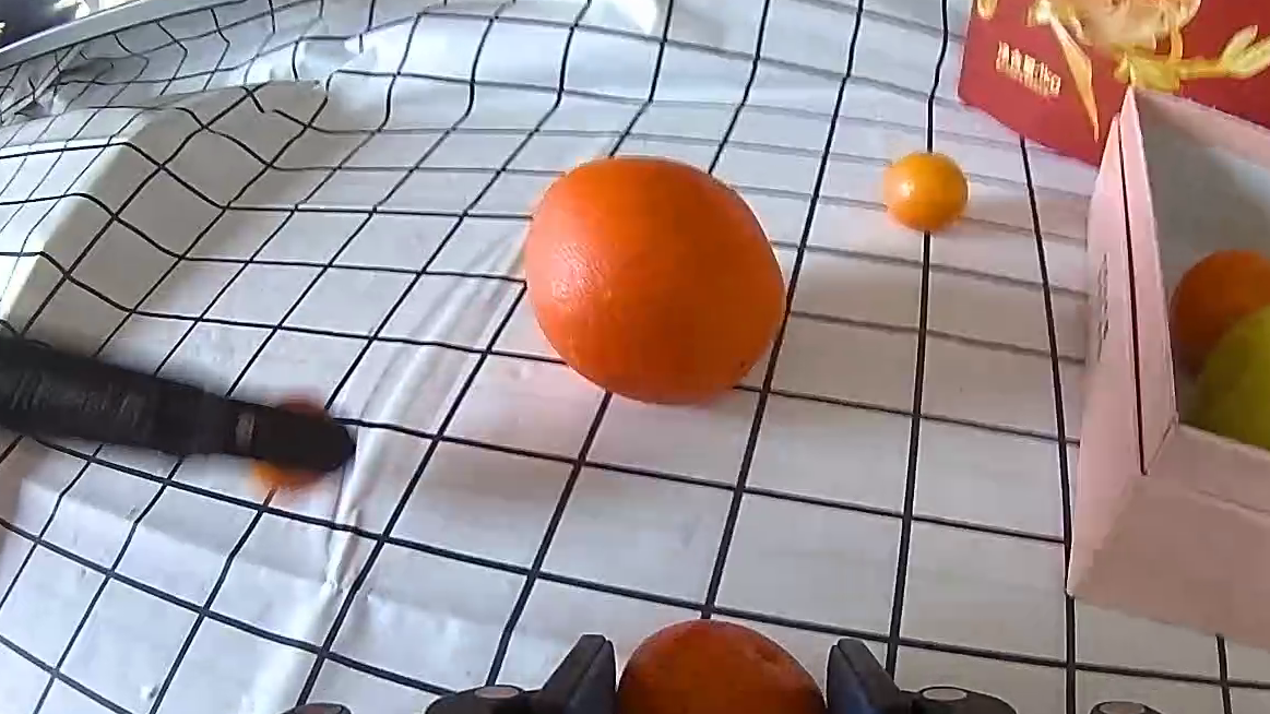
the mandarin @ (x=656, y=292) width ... 7.2 cm
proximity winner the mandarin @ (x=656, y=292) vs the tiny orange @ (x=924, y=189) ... the mandarin
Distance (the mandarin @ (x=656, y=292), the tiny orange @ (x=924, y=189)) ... 14.2 cm
